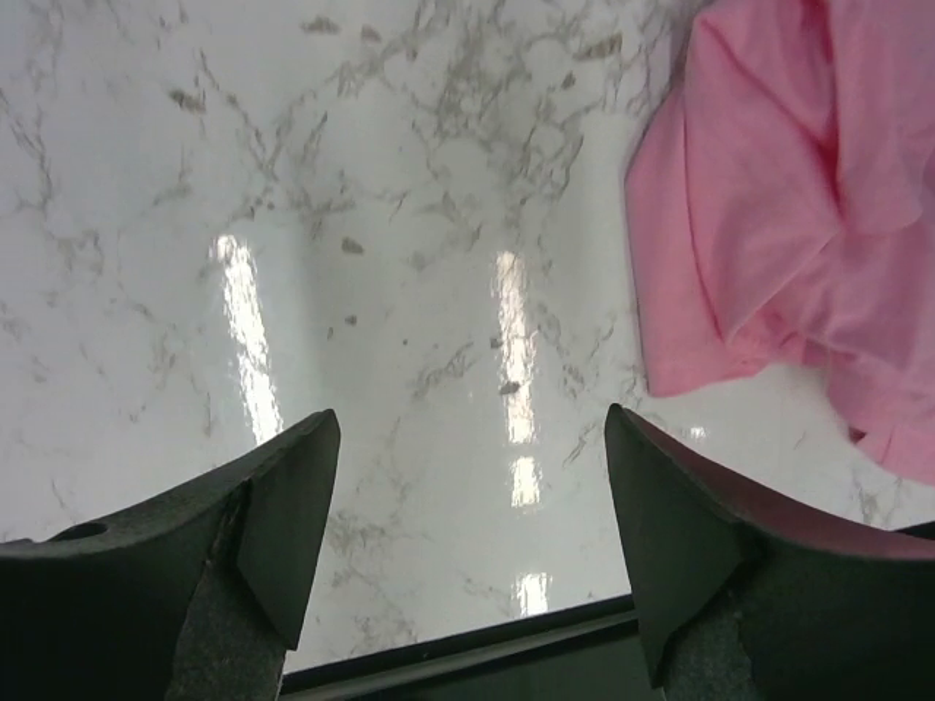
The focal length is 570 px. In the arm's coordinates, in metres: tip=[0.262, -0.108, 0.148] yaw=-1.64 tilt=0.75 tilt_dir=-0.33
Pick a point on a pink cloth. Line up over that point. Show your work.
Pink cloth: at (780, 178)
Going straight down, the gripper lands at: (409, 349)
Offset right in the image ≈ 0.164 m
Offset up in the image ≈ 0.078 m
Image right, in the arm's axes = (cos(yaw), sin(yaw)) = (cos(-1.64), sin(-1.64)) = (-0.069, -0.998)
Image up, in the arm's axes = (-sin(yaw), cos(yaw)) = (0.998, -0.069)
Move = offset right × image right + offset up × image up = 0.164 × (-0.069, -0.998) + 0.078 × (0.998, -0.069) = (0.067, -0.169) m
Goal = tip + move = (0.262, -0.108) + (0.067, -0.169) = (0.329, -0.277) m
Distance to move = √(0.067² + (-0.169)²) = 0.182 m
Lined up before moving (within 0.02 m)? 0.182 ≥ 0.02, so no
